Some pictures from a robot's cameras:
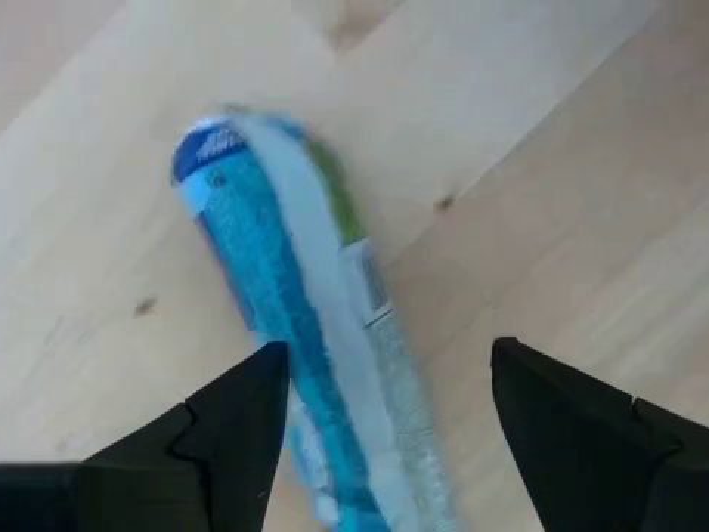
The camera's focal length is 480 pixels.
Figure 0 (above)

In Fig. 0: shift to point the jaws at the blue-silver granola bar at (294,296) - left: 21mm and up: 13mm
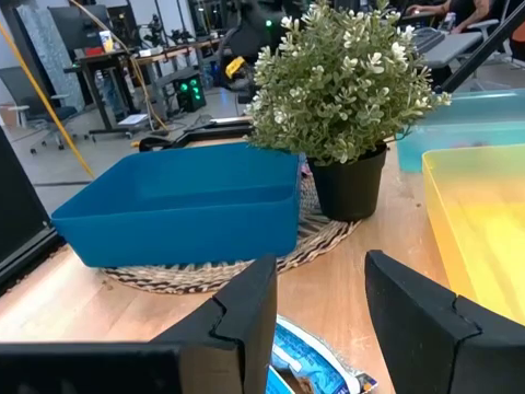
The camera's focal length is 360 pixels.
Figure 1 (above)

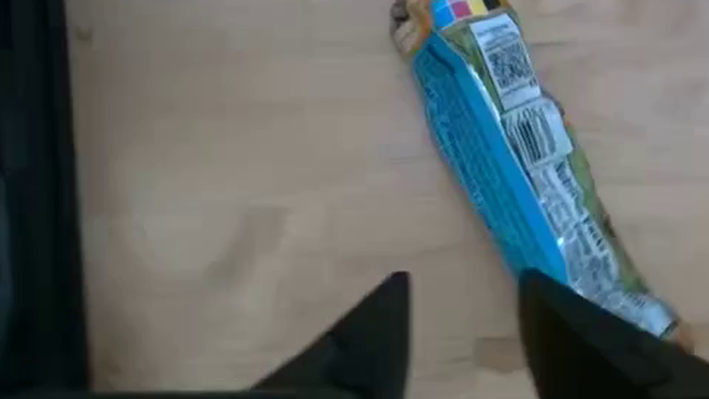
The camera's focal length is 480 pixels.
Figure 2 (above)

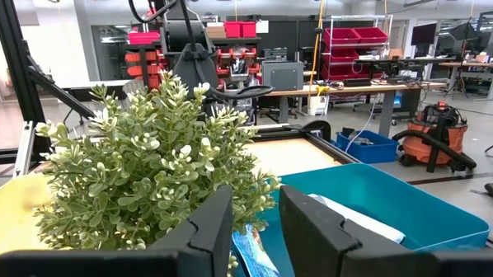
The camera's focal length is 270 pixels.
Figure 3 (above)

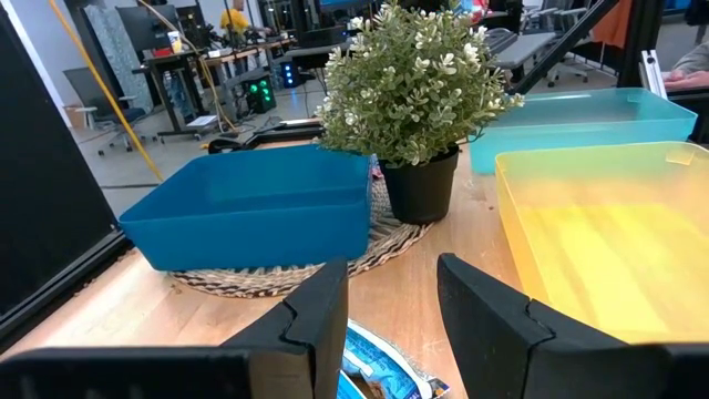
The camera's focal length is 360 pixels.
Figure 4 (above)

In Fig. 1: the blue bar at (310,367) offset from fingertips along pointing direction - 78mm
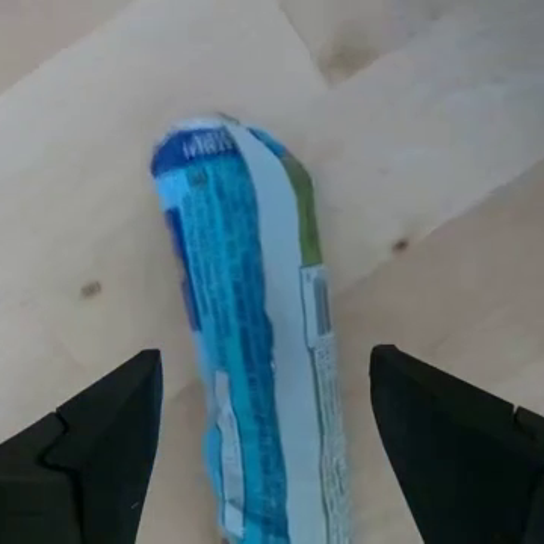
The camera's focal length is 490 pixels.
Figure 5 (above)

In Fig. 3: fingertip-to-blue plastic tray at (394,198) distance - 343mm
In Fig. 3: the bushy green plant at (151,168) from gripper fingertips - 87mm
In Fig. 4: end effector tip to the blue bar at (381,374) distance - 144mm
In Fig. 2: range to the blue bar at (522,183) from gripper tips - 40mm
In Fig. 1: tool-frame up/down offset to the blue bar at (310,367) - down: 120mm
